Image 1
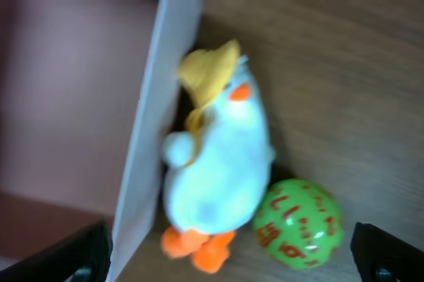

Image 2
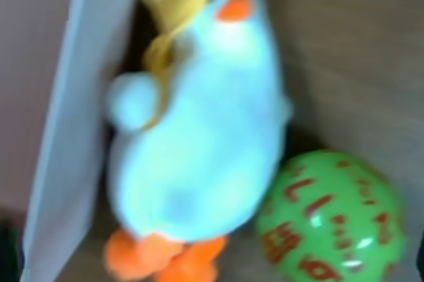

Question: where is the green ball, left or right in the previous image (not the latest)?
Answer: right

